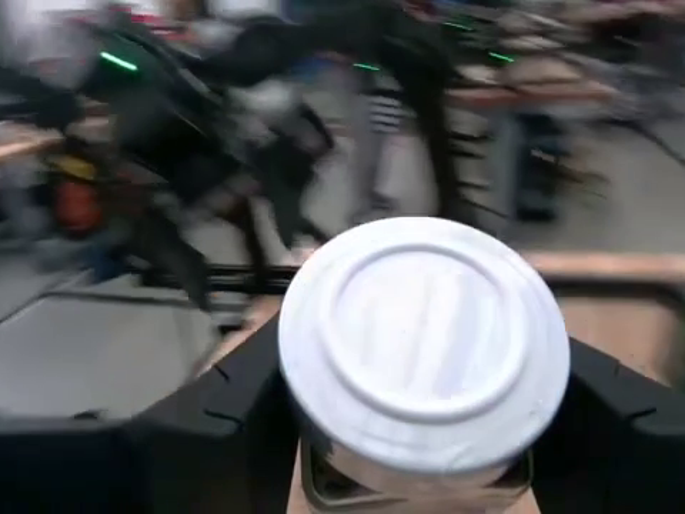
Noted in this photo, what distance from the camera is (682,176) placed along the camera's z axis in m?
2.808

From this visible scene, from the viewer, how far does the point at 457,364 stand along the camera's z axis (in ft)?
0.226

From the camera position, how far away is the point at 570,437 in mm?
72

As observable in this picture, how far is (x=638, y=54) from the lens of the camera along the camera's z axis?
378.2 centimetres

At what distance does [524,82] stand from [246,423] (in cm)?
223.2

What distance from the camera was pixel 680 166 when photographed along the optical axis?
2942mm

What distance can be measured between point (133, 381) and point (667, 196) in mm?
2950

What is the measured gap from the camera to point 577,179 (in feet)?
9.785

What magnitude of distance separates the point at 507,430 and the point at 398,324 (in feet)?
0.071

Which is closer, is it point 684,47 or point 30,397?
point 30,397

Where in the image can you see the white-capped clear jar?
[424,336]

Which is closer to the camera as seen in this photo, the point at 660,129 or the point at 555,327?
the point at 555,327

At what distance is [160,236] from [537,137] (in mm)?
2426

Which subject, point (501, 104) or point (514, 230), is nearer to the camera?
point (501, 104)

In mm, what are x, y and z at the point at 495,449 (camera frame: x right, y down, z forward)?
(21, 26, 63)

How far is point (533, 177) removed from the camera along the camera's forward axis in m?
2.507

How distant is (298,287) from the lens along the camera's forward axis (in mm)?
80

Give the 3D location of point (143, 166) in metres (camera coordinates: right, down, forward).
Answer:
(-0.132, -0.060, 0.310)
